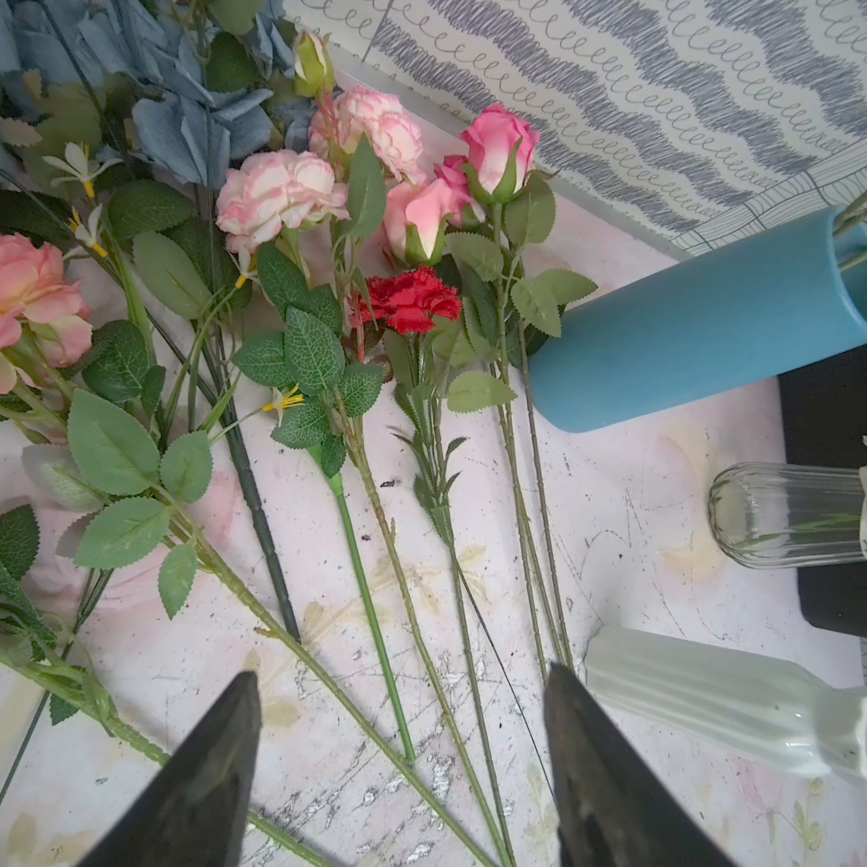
To line up sideways with the matte blue cylindrical vase at (757,308), should the gripper move to the left or to the right?
right
Given the matte blue cylindrical vase at (757,308), is the small white ribbed vase at (743,699) down or up from it in the picture?
down
To put the red carnation where the small white ribbed vase at (743,699) is, should it go right or left in the photo?
right
In the image, is the red carnation up or down from the small white ribbed vase at (743,699)?
up
